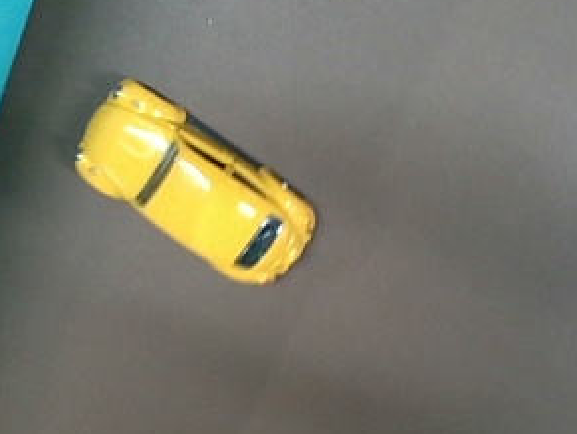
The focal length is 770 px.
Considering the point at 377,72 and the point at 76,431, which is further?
the point at 76,431

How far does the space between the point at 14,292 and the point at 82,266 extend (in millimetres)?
36

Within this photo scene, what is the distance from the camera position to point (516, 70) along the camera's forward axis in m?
0.331

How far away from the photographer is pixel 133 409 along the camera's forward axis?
1.200ft

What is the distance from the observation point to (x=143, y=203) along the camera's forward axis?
1.040ft

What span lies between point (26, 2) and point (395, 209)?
0.580 ft

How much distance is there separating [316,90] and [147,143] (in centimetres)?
7.5

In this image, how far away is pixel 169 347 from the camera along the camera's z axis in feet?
1.177

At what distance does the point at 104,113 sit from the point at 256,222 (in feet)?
0.254

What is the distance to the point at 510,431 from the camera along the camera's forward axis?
36.8 centimetres

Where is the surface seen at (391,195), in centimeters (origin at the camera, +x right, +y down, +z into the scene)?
(4.5, -0.9, 34.3)

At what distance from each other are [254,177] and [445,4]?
10.4 centimetres

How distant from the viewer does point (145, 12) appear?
326 millimetres

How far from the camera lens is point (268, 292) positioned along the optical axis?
35.3 centimetres

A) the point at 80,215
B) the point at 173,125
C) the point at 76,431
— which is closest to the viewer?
the point at 173,125

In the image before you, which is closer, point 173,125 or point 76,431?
point 173,125

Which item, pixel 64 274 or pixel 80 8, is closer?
pixel 80 8

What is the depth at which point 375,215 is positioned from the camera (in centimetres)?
34.5

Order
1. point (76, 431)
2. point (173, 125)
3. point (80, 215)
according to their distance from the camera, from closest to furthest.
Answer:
point (173, 125), point (80, 215), point (76, 431)

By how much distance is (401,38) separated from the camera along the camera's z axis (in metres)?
0.328

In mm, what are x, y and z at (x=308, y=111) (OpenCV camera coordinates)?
(8, -44, 336)

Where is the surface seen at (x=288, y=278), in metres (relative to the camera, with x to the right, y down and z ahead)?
(0.000, 0.029, 0.352)

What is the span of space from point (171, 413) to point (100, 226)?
0.320 feet
